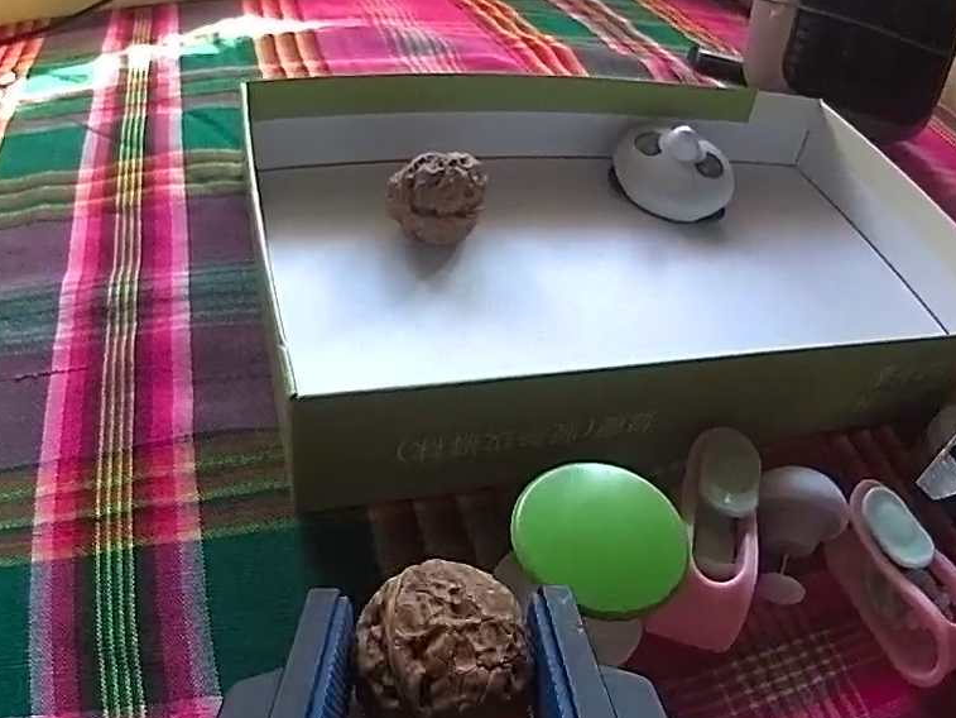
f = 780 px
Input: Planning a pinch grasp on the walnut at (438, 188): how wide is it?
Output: 1 in.
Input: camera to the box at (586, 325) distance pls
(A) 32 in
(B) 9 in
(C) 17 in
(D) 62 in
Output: B
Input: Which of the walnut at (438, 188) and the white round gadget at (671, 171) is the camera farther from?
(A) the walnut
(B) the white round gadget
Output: B
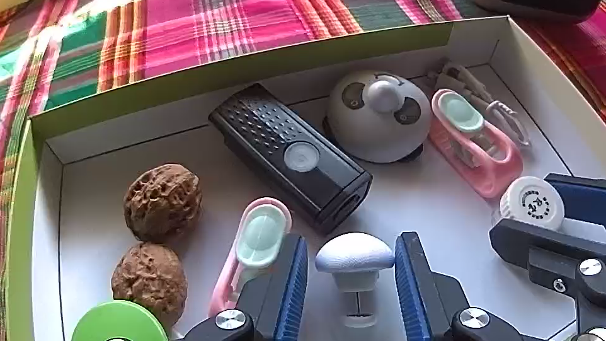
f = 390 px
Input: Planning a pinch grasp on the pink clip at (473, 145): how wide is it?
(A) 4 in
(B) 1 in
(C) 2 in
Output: B
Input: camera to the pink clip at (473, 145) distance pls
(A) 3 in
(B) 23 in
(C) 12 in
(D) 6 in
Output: D
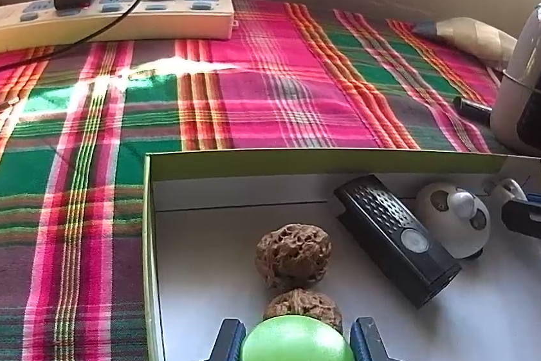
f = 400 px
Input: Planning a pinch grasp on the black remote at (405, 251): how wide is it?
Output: 1 in.
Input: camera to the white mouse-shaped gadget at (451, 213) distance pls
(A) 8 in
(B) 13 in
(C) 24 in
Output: A
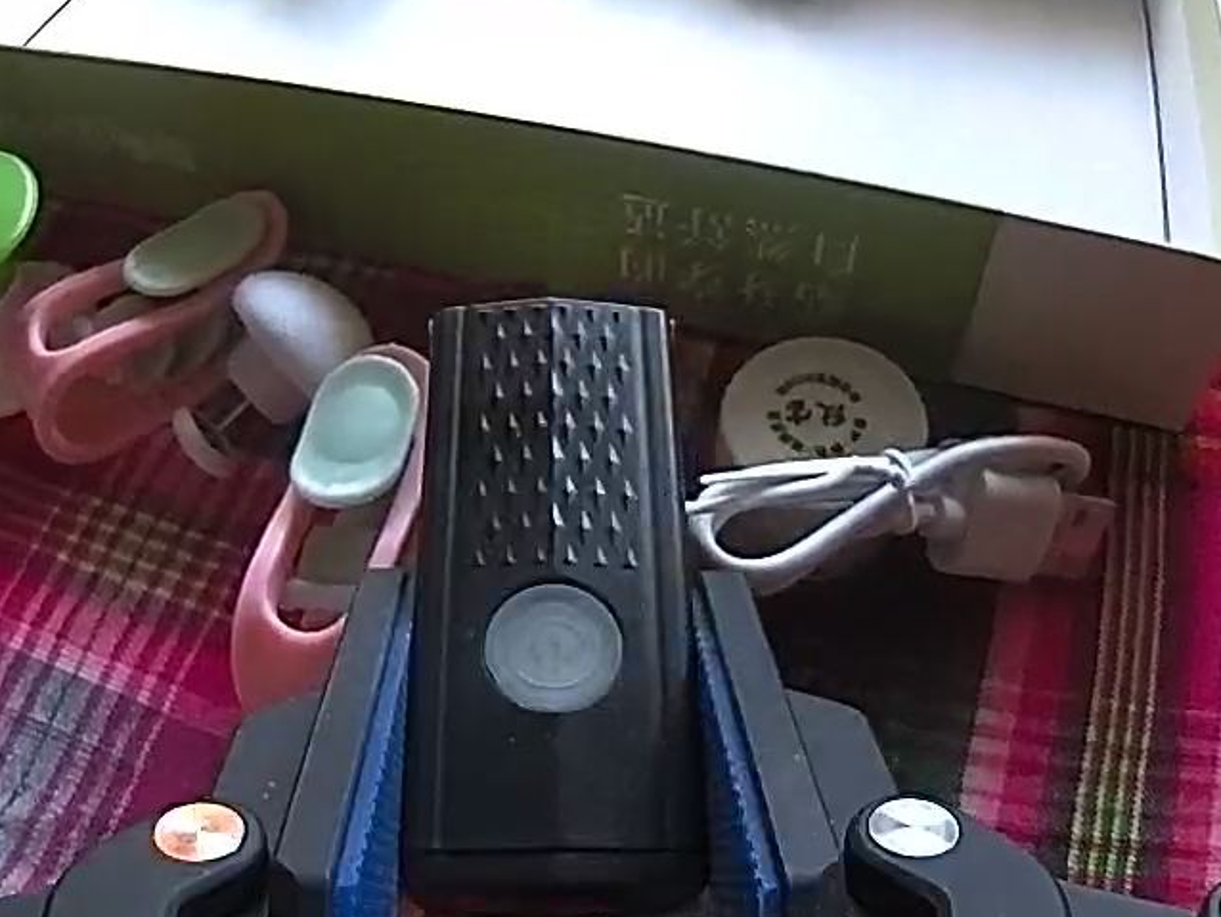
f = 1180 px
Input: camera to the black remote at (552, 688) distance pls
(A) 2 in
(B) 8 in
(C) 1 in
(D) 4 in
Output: D
